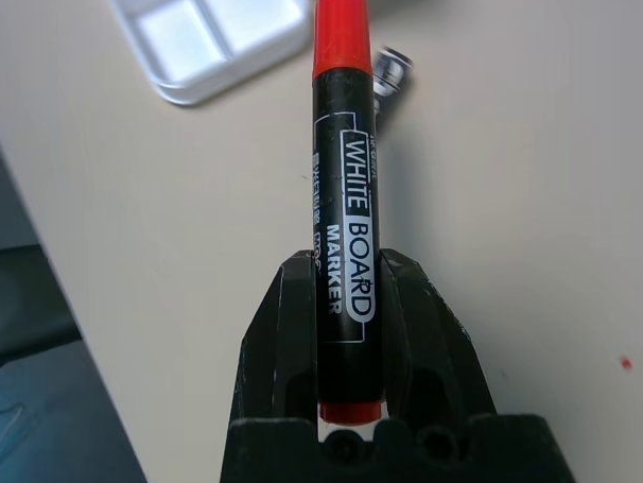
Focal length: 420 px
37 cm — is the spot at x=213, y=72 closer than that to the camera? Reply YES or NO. YES
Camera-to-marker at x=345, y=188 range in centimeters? 11.0 cm
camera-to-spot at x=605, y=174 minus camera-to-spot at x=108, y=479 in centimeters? -72.3 cm
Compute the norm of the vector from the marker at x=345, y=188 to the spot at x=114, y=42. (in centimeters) 17.8 cm
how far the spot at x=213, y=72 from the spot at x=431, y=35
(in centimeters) 11.0 cm
